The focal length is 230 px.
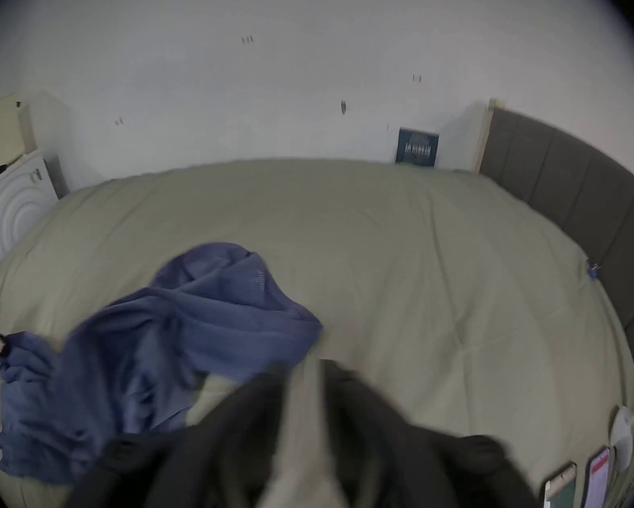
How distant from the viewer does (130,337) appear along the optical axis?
17.2 cm

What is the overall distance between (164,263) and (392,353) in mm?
337

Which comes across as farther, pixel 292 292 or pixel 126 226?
pixel 126 226

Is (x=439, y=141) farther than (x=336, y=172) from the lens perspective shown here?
Yes

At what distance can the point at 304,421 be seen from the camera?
0.16 metres

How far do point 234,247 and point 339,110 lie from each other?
69.6 cm

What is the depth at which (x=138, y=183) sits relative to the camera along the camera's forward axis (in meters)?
0.64

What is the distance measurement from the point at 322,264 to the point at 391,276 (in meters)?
0.09

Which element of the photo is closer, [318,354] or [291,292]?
[318,354]

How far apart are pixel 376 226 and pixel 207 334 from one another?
31.4 cm

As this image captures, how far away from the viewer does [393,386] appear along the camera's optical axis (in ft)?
0.60

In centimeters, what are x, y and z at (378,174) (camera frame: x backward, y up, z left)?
(-63.0, 23.2, -18.1)

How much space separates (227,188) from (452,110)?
2.895 ft

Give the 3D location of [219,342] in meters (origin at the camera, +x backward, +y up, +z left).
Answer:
(-0.185, -0.080, 0.088)

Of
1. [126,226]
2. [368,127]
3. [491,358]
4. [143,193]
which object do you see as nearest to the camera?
[491,358]

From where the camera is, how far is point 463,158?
81.2 centimetres

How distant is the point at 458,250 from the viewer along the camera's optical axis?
0.34m

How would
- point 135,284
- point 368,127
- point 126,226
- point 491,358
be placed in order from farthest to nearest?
point 368,127 > point 126,226 > point 135,284 > point 491,358

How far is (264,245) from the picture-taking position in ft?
1.11

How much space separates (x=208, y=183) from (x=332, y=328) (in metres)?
0.54

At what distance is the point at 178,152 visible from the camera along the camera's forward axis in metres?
0.79

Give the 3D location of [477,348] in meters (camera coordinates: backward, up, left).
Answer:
(-0.206, -0.104, -0.186)

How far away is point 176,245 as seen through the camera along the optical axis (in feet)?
1.12
